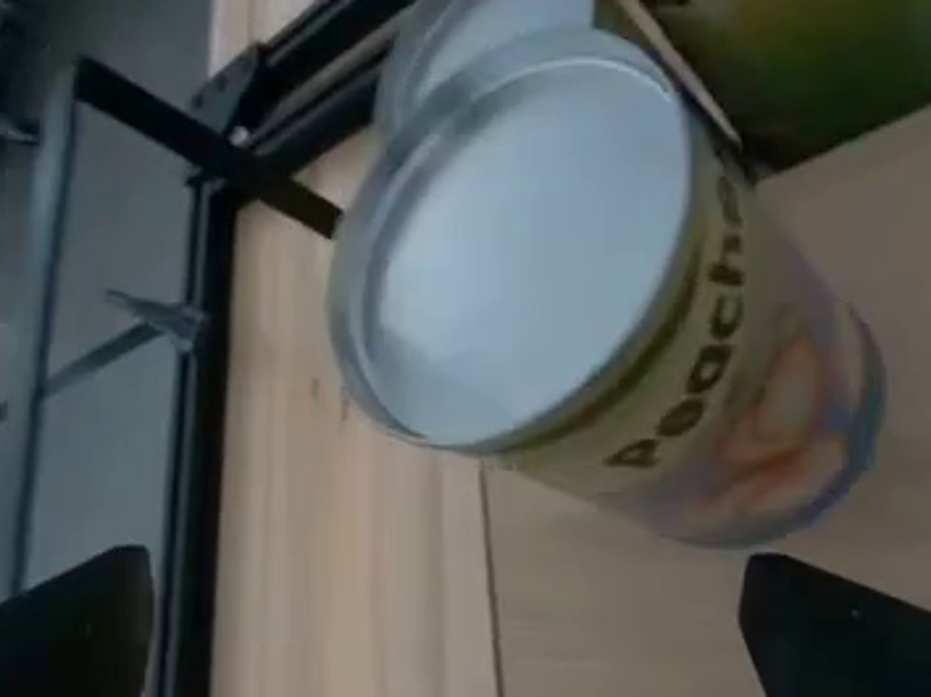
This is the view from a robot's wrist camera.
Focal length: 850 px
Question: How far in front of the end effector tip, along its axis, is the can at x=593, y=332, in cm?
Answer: Around 1.5 cm forward.

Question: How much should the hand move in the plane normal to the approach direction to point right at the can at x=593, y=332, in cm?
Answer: Move 1.6 cm right and 3.1 cm up.

